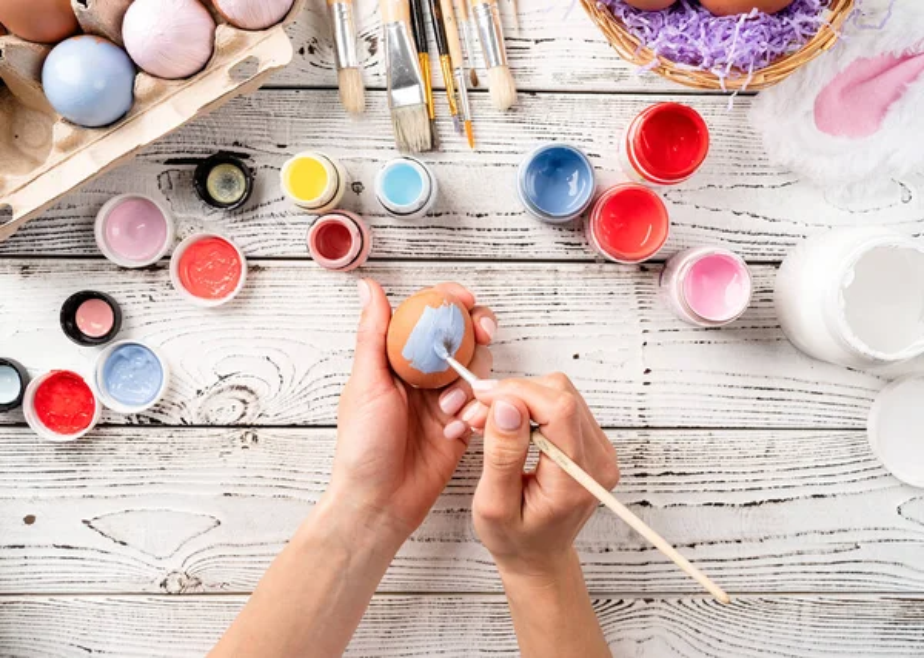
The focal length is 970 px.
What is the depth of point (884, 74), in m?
0.524
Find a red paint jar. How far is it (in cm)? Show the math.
Location: (664, 145)
Edge pixels: (622, 170), (704, 120)
Size in the image = sqrt((704 - 622)^2 + (170 - 120)^2) = 96 px
Real size ≈ 5.0 cm
Depth = focal length * real size / size in the image = 970 * 5.0 / 96 = 50.5 cm
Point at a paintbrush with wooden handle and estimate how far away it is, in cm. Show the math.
Location: (598, 492)
Edge pixels: (435, 347), (730, 600)
Size in the image = sqrt((730 - 435)^2 + (600 - 347)^2) = 389 px
Real size ≈ 16.1 cm
Depth = focal length * real size / size in the image = 970 * 16.1 / 389 = 40.1 cm
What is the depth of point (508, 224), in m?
0.539
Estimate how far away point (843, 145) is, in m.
0.530
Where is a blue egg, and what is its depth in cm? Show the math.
Location: (90, 80)
Edge pixels: (50, 54), (130, 108)
Size in the image = sqrt((130 - 50)^2 + (108 - 54)^2) = 97 px
Real size ≈ 4.6 cm
Depth = focal length * real size / size in the image = 970 * 4.6 / 97 = 46.0 cm
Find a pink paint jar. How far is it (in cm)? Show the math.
Location: (707, 285)
Edge pixels: (661, 278), (750, 293)
Size in the image = sqrt((750 - 661)^2 + (293 - 278)^2) = 90 px
Real size ≈ 4.9 cm
Depth = focal length * real size / size in the image = 970 * 4.9 / 90 = 52.8 cm
